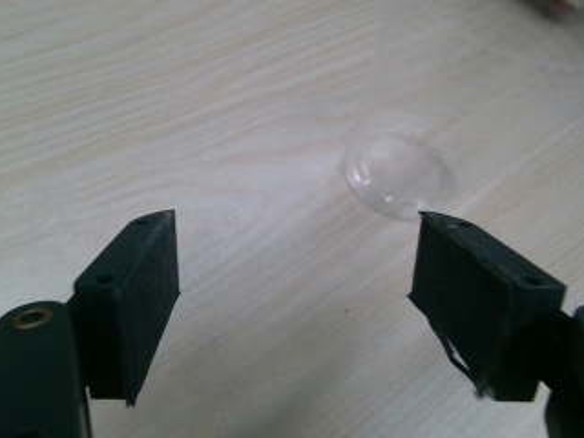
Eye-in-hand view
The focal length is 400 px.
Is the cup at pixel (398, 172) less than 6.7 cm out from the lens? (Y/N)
N
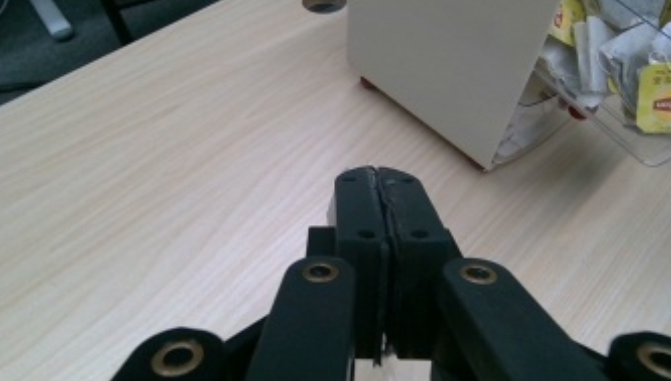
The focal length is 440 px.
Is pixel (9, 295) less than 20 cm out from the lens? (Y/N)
N
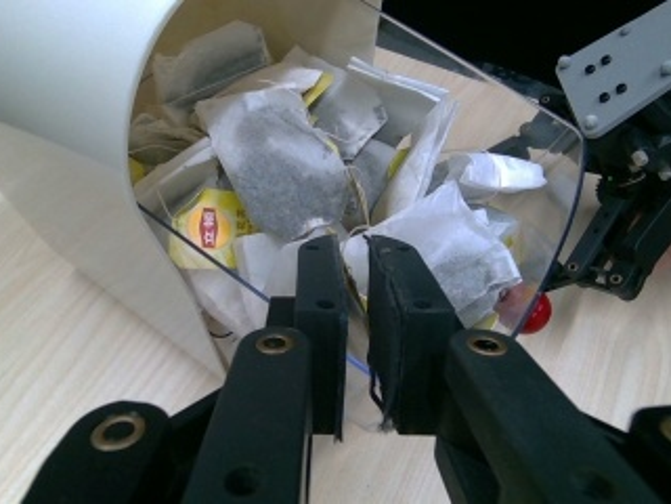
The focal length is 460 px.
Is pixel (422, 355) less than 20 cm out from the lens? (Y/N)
Y
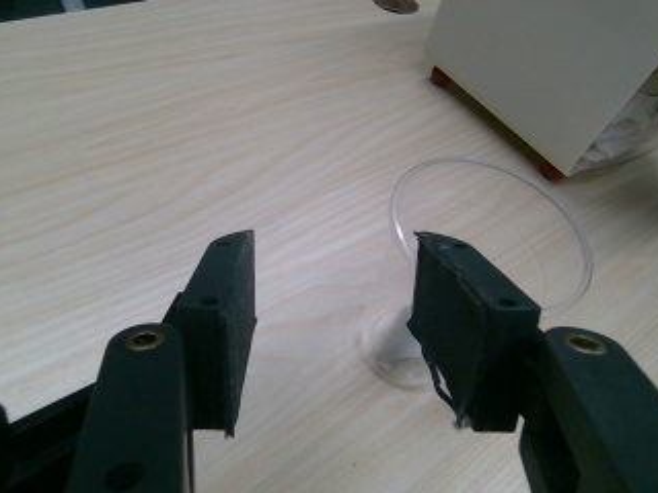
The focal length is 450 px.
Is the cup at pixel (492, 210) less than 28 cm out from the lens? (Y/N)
Y
